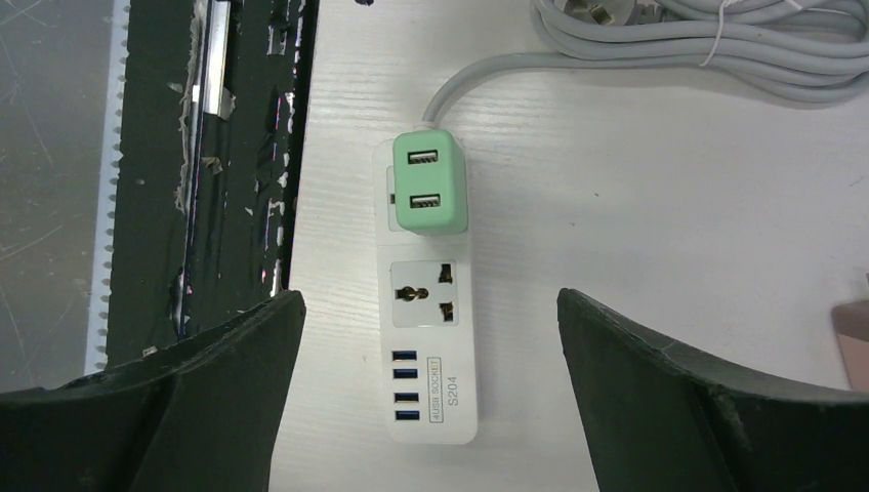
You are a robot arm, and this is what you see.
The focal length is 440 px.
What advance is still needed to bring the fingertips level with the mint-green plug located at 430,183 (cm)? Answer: 5.1
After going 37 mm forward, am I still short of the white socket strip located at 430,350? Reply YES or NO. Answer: NO
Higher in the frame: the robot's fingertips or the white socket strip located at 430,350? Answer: the robot's fingertips
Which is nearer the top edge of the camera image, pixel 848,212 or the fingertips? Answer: pixel 848,212
